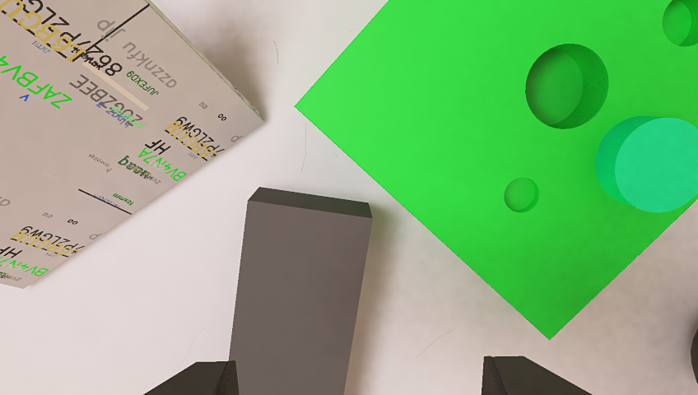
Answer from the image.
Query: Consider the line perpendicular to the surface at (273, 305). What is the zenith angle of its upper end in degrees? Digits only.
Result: 0
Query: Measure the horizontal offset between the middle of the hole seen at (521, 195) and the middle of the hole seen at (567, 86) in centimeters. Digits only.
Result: 5.1
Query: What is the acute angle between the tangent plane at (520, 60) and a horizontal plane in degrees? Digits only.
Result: 0
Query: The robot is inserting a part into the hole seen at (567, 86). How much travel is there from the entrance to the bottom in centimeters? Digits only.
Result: 2.5
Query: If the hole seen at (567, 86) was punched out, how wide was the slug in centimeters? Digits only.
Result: 3.7
